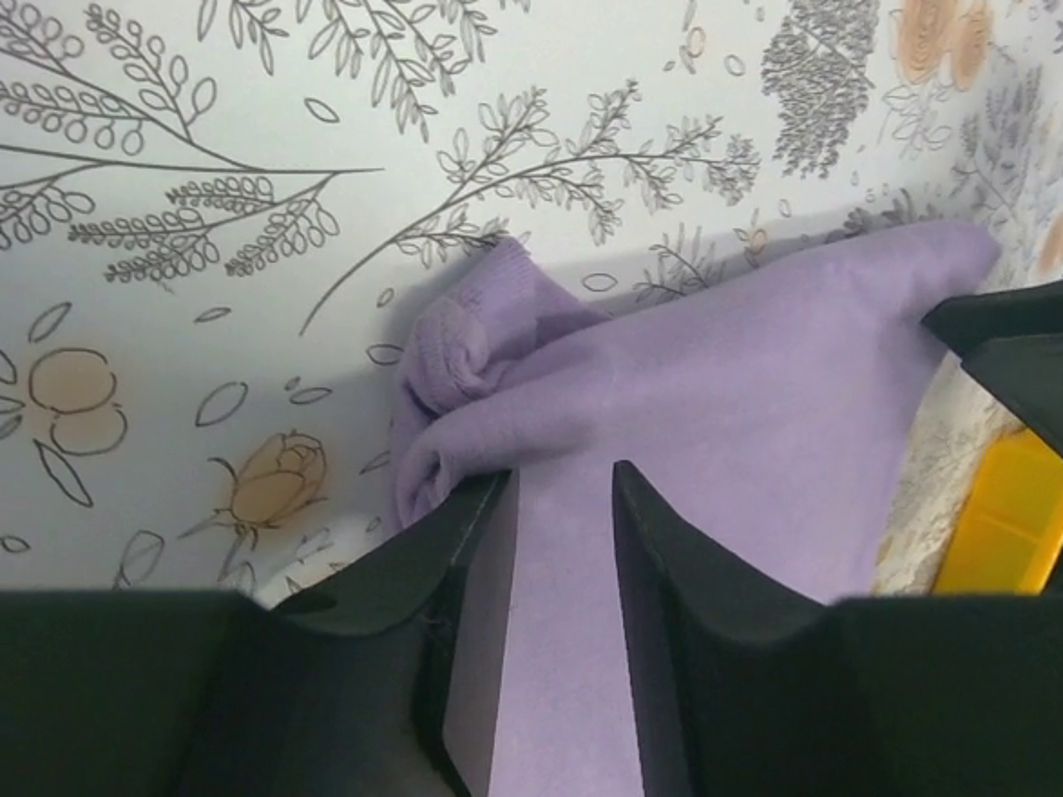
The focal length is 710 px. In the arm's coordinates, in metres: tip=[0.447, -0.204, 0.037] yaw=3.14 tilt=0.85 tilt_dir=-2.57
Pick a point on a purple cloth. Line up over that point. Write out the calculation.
Purple cloth: at (763, 395)
Spot straight below the gripper: (540, 460)
Offset right in the image: about 0.081 m
Offset up in the image: about -0.011 m (as if seen from straight overhead; perspective puts the point's pixel above the landing spot)
Image right, in the arm's axes = (cos(yaw), sin(yaw)) = (cos(3.14), sin(3.14)) = (-1.000, 0.002)
Image up, in the arm's axes = (-sin(yaw), cos(yaw)) = (-0.002, -1.000)
Move = offset right * image right + offset up * image up = 0.081 * (-1.000, 0.002) + (-0.011) * (-0.002, -1.000) = (-0.081, 0.011) m
Target = tip + move = (0.447, -0.204) + (-0.081, 0.011) = (0.366, -0.193) m
Length of the move = sqrt((-0.081)^2 + 0.011^2) = 0.082 m
Already lined up (within 0.02 m)? 0.082 >= 0.02, so no
